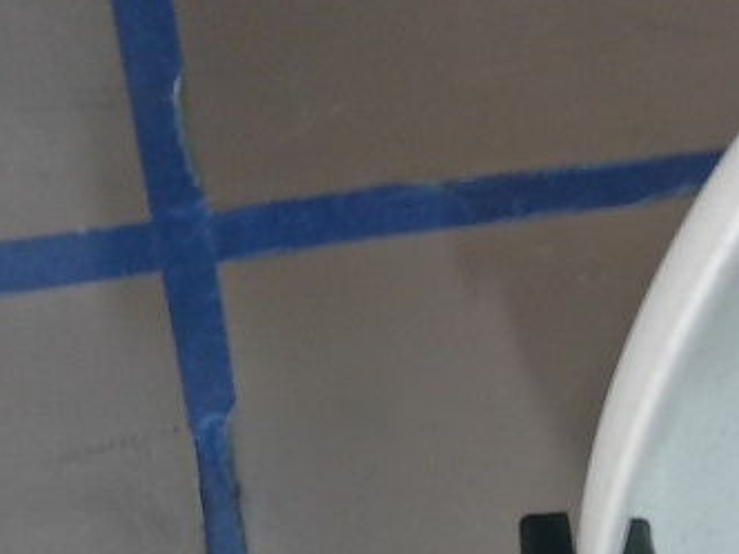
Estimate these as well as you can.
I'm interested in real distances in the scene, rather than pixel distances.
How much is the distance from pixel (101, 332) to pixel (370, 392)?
5.5 cm

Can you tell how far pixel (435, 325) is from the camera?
22.0 cm

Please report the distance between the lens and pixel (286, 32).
19.6 cm

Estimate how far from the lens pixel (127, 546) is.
22.3 cm

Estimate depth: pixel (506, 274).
21.9 cm

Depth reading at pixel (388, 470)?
22.9 cm

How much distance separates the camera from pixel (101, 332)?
20.7 cm

